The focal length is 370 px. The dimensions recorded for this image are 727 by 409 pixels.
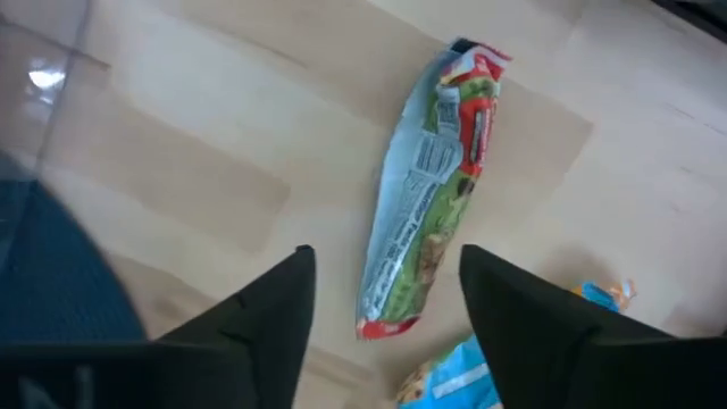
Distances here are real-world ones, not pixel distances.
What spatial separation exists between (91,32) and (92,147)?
0.169 ft

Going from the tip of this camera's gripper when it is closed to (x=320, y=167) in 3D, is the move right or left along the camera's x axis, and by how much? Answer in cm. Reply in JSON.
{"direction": "left", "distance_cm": 2.9}

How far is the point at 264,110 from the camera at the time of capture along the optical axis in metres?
0.169

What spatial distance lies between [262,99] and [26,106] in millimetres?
112

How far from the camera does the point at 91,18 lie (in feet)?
0.531

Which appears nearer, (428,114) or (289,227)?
(428,114)

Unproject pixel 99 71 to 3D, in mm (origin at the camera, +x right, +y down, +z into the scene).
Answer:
(-119, -60, 167)

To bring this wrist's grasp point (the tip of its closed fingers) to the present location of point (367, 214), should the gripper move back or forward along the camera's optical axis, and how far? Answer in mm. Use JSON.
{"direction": "forward", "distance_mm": 70}

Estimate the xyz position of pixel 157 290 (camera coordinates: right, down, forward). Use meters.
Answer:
(-0.107, 0.046, 0.193)

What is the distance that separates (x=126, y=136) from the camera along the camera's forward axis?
174mm

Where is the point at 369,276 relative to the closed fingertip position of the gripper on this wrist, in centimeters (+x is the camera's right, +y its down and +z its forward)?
(-0.7, 1.5, 5.9)

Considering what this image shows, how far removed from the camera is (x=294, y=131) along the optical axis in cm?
17.0

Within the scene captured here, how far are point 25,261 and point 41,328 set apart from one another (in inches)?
1.52

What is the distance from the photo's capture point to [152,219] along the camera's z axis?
7.24 inches

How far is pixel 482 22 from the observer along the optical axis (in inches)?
6.12

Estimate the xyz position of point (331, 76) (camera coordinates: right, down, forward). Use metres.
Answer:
(-0.013, -0.056, 0.164)

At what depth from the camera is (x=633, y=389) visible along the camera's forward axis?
0.164 ft

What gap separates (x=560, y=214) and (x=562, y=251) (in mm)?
19

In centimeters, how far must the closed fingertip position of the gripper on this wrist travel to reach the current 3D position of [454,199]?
5.3

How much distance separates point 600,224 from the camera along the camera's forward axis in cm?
17.4

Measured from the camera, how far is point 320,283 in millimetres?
189

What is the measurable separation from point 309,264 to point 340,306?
102 millimetres

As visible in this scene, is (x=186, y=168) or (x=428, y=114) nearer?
(x=428, y=114)
